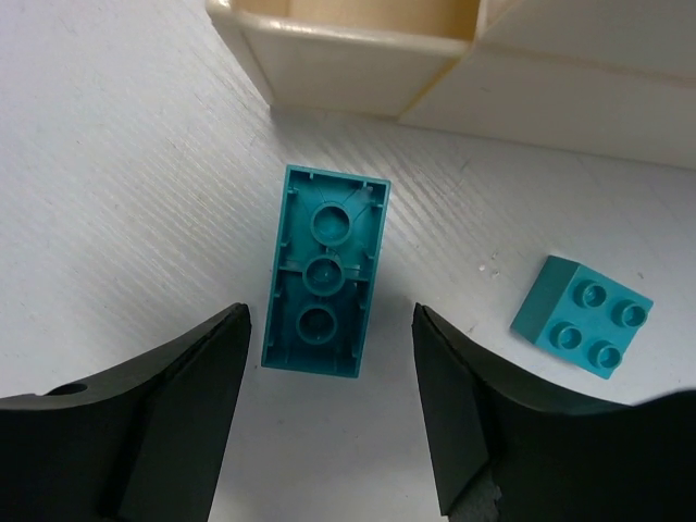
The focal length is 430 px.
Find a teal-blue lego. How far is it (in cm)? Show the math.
Location: (581, 315)
Edge pixels: (560, 357), (603, 276)
Span in the image = sqrt((603 - 560)^2 + (357 - 276)^2) = 92 px
Physical span ≈ 3.1 cm
Distance = focal length * physical span / span in the image = 430 * 3.1 / 92 = 14.5 cm
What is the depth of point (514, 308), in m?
0.161
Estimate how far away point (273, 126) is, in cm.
14.5
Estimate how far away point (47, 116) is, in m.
0.140
